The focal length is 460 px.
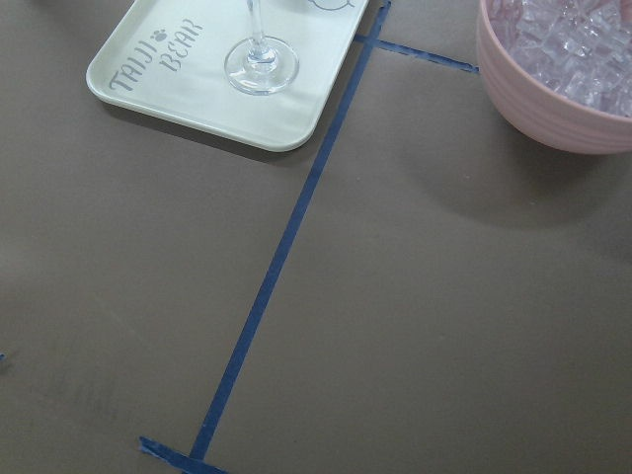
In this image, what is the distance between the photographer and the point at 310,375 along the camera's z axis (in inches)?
12.90

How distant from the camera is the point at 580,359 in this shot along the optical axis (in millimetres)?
330

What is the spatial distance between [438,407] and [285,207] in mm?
191

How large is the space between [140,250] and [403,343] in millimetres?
217

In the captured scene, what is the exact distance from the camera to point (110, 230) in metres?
0.374

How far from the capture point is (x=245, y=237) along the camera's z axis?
0.371 meters

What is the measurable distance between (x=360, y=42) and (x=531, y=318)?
29.9 centimetres

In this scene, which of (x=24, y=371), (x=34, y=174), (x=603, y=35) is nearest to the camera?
(x=24, y=371)

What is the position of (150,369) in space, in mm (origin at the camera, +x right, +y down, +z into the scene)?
(-119, 94, 330)

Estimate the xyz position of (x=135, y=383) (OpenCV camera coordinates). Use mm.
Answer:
(-128, 102, 326)

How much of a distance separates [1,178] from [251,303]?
24.8 cm

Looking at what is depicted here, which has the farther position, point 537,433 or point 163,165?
point 163,165

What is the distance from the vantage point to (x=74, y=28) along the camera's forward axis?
1.519 feet

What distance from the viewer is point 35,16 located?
470mm

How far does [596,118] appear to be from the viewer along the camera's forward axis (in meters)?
0.305

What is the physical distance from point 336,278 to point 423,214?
9.1 centimetres

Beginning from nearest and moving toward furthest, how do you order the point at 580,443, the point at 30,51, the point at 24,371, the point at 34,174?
1. the point at 580,443
2. the point at 24,371
3. the point at 34,174
4. the point at 30,51

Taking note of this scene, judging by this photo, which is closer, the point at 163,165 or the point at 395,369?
the point at 395,369

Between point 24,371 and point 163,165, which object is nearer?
point 24,371

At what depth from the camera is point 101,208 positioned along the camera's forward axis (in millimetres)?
382

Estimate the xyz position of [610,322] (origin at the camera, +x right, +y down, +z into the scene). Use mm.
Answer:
(219, 62, 341)

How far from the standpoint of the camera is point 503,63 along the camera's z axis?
1.074 feet

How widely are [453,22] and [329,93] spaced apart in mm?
159
